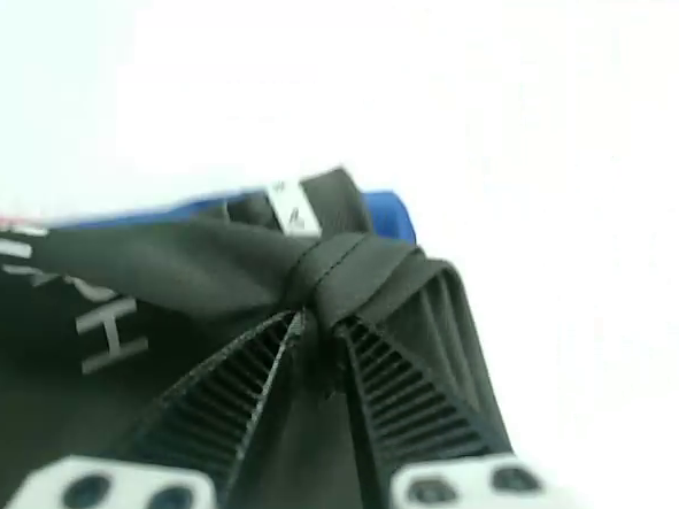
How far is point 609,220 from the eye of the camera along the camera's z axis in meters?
0.255

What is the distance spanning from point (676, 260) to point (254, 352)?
237 millimetres

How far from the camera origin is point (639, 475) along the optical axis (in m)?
0.221

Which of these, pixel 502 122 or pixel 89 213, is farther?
pixel 502 122

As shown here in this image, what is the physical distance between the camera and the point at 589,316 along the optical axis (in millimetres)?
238

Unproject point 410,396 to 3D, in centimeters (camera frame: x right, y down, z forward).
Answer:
(1.4, 2.7, 10.0)

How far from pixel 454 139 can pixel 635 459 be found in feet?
0.535

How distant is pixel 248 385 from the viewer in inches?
4.06

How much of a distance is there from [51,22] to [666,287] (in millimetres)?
306

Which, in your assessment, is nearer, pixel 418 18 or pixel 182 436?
pixel 182 436

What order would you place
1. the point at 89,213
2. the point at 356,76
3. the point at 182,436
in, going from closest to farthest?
the point at 182,436 < the point at 89,213 < the point at 356,76

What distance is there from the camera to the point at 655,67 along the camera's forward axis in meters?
0.288

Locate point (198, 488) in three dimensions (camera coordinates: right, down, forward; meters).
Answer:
(-0.020, 0.033, 0.073)

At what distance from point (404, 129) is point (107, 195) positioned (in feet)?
0.437

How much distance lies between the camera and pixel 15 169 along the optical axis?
0.202 metres

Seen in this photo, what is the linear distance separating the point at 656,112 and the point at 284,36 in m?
0.204

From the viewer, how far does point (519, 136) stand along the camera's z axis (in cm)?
25.7

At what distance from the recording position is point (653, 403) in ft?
0.762

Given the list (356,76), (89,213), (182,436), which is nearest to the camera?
(182,436)

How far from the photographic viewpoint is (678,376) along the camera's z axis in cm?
24.0

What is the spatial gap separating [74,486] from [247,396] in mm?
32

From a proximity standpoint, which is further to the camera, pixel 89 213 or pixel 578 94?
pixel 578 94

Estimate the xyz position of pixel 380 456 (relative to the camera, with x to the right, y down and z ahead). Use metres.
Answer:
(0.007, 0.034, 0.087)
